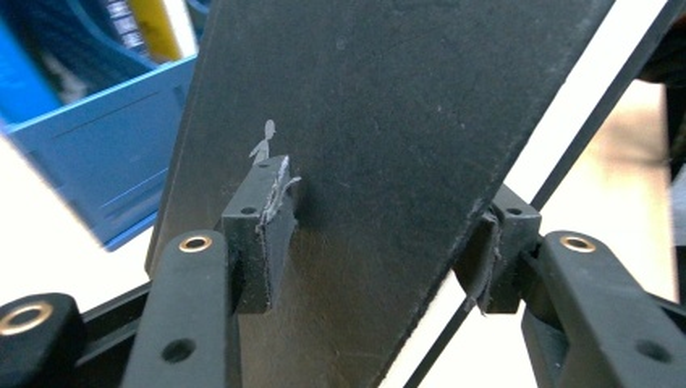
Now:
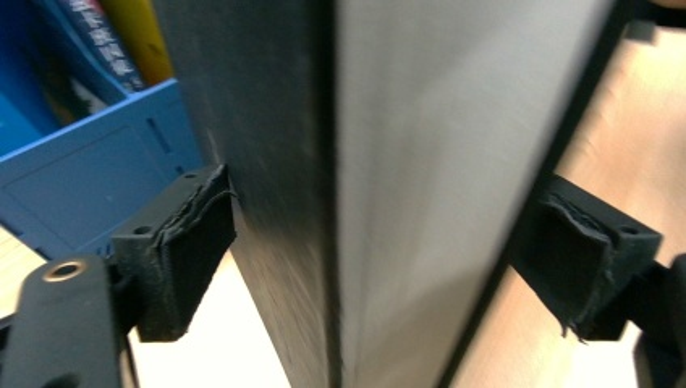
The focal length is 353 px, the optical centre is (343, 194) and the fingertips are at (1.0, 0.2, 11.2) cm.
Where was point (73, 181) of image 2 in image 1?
[108, 140]
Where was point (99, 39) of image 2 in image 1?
[115, 12]
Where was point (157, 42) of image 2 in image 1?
[151, 20]
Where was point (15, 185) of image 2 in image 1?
[59, 139]
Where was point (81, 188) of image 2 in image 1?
[114, 146]
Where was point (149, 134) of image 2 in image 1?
[176, 101]
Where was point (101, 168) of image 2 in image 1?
[132, 130]
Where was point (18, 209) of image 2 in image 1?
[61, 162]
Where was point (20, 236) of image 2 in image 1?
[58, 188]
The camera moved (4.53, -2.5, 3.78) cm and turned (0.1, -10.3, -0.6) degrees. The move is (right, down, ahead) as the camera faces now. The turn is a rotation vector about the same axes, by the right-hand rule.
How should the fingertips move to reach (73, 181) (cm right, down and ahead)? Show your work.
In image 1: (108, 140)
Lens distortion: small
Without the rotation = (108, 140) rotated by (-0.1, 10.3, 0.6) degrees = (191, 144)
Disparity in x = 191 − 73 = 118 px
Pixels from centre = 191 − 343 = -152 px
Depth = (focal length × move right − pixels from centre × move ahead) / disparity = (353 × 4.53 − (-152) × 3.78) / 118 = (1599.09 − (-574.56)) / 118 = 2173.65 / 118 = 18.4 cm
Right of the camera ≈ -14.2 cm
Down from the camera ≈ -0.7 cm
Offset = (right, down, depth) − fingertips = (-14.2, -0.7, 18.4) − (1.0, 0.2, 11.2) = (-15.2, -0.9, 7.2) cm
Between the fingers? no
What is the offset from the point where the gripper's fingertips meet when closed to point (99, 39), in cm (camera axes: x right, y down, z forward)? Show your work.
In image 1: (115, 12)
Lens distortion: small
Without the rotation = (115, 12) rotated by (-0.1, 10.3, 0.6) degrees = (198, 27)
Disparity in x = 198 − 99 = 99 px
Pixels from centre = 198 − 343 = -145 px
Depth = (focal length × move right − pixels from centre × move ahead) / disparity = (353 × 4.53 − (-145) × 3.78) / 99 = (1599.09 − (-548.1)) / 99 = 2147.19 / 99 = 21.7 cm
Right of the camera ≈ -15.2 cm
Down from the camera ≈ -9.7 cm
Offset = (right, down, depth) − fingertips = (-15.2, -9.7, 21.7) − (1.0, 0.2, 11.2) = (-16.2, -9.9, 10.5) cm
Between the fingers? no
